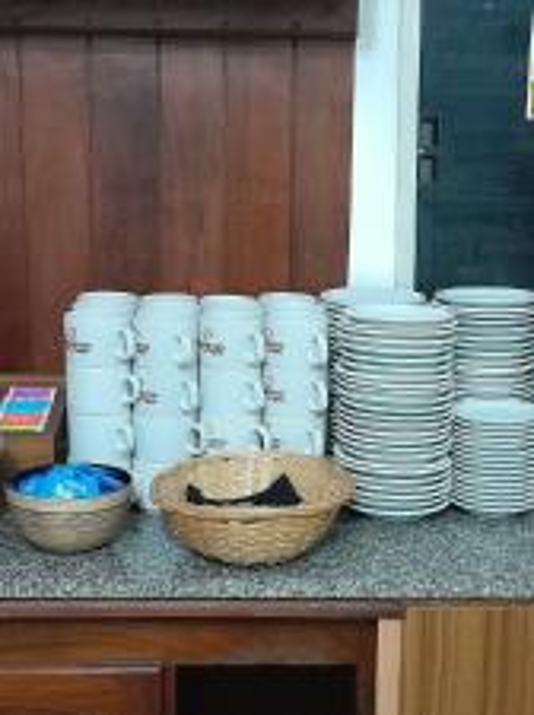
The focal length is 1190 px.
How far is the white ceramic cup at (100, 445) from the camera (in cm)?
157.7
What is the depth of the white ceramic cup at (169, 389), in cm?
157.0
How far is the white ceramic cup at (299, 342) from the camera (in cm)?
155.1
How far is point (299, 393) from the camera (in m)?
1.569
